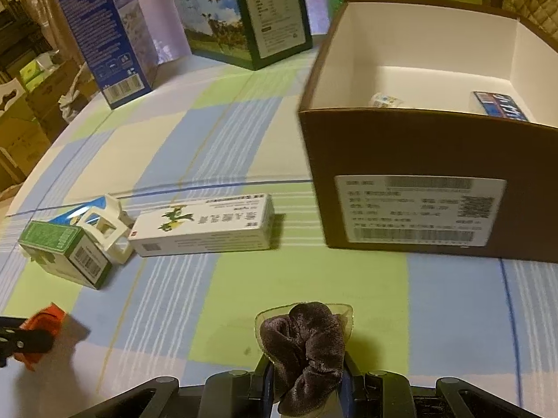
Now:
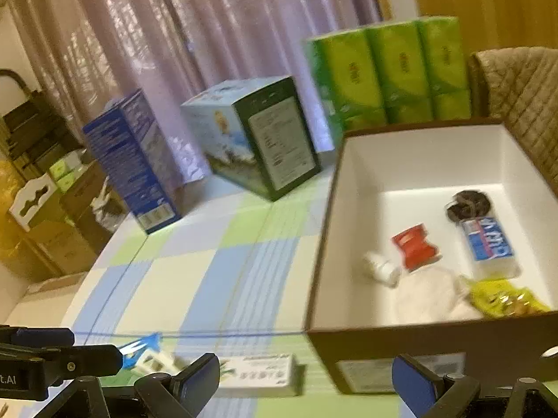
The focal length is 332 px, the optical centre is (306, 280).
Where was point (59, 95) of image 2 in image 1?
[37, 2]
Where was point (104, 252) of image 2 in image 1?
[63, 132]
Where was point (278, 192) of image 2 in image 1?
[263, 61]
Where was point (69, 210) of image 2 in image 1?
[34, 108]
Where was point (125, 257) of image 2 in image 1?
[86, 132]
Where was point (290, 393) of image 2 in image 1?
[261, 245]
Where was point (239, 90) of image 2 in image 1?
out of view
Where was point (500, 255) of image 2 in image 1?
hidden
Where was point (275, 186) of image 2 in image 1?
[260, 53]
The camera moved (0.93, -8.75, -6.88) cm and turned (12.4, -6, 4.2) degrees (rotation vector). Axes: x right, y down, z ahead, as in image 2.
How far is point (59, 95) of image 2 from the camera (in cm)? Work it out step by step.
Match in image 1: (37, 2)
Lens distortion: too large to triangulate
Depth: about 132.6 cm
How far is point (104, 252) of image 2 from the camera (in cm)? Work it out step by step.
Match in image 1: (63, 132)
Lens distortion: too large to triangulate
Depth: about 68.5 cm
